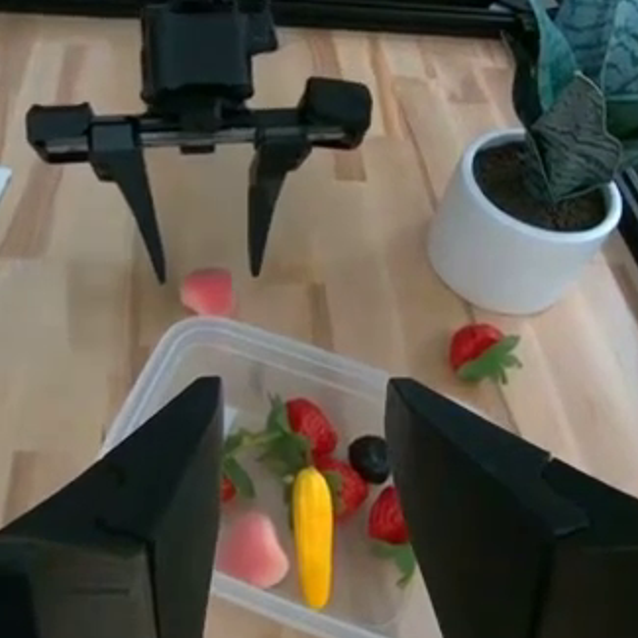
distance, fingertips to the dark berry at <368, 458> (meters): 0.23
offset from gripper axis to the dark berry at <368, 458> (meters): right: 0.04 / down: 0.13
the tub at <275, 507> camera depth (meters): 0.32
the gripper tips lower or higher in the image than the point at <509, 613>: higher
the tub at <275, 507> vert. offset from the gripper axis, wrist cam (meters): down: 0.15
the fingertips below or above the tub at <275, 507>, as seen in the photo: above
